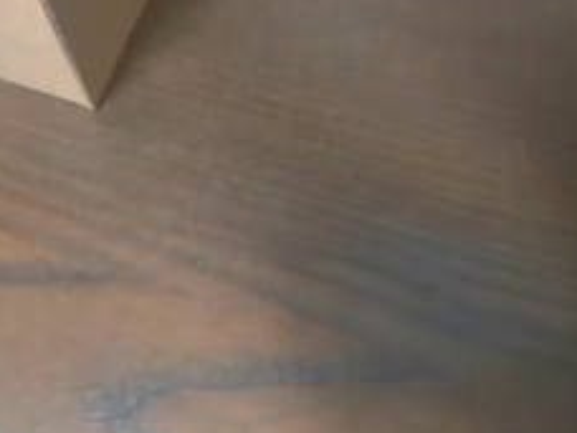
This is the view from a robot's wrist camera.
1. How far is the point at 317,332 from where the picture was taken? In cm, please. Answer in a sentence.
In camera coordinates, the point at 317,332 has a depth of 28.3 centimeters.
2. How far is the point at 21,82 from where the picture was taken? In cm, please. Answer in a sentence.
In camera coordinates, the point at 21,82 has a depth of 31.6 centimeters.
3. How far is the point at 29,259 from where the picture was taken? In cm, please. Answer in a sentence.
In camera coordinates, the point at 29,259 has a depth of 29.2 centimeters.
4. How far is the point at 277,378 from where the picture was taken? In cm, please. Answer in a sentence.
In camera coordinates, the point at 277,378 has a depth of 27.8 centimeters.
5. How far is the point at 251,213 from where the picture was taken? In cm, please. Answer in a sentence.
In camera coordinates, the point at 251,213 has a depth of 29.9 centimeters.
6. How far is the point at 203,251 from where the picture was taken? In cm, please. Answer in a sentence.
In camera coordinates, the point at 203,251 has a depth of 29.4 centimeters.
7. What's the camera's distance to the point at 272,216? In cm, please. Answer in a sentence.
Along the camera's viewing axis, the point at 272,216 is 29.9 centimeters out.
